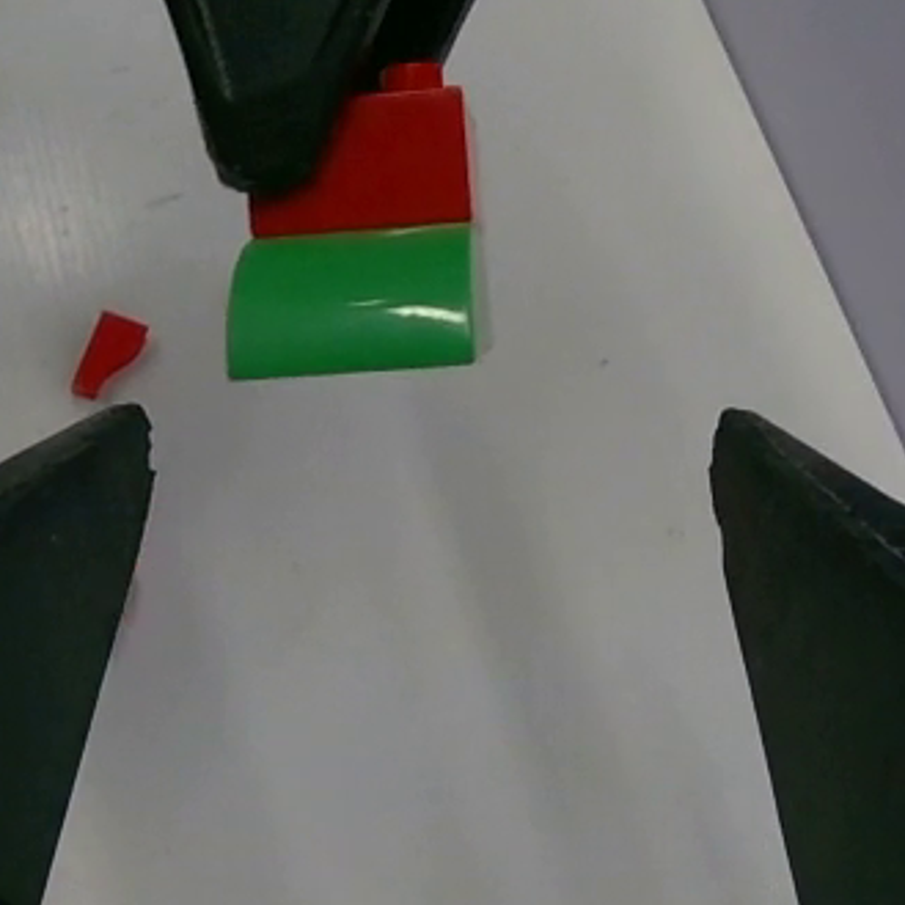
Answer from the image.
<question>The glossy green curved-top brick @ column 347, row 303: which way does the small red lego @ column 116, row 345 have to move to get there, right or left?</question>
<answer>right</answer>
<question>If the glossy green curved-top brick @ column 347, row 303 were pushed to the small red lego @ column 116, row 345, would it move closer to the viewer or farther from the viewer?</question>
<answer>farther</answer>
